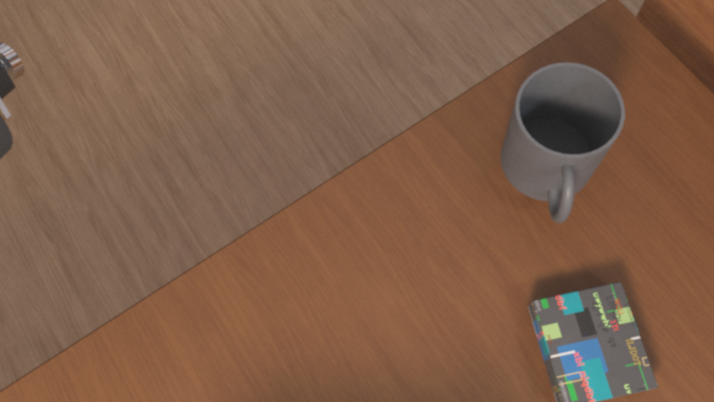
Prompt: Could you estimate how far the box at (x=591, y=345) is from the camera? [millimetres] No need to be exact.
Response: Its depth is about 551 mm.

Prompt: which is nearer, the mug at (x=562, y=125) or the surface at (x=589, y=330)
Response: The surface at (x=589, y=330) is the nearer one.

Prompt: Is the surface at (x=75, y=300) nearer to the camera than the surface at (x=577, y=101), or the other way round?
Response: The surface at (x=577, y=101), I think.

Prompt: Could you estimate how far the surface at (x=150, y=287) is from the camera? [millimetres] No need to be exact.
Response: Estimated at 1602 mm.

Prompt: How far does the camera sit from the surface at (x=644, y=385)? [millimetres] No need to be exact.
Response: Around 537 mm.

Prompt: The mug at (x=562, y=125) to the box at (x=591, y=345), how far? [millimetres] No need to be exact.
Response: It's about 213 mm.

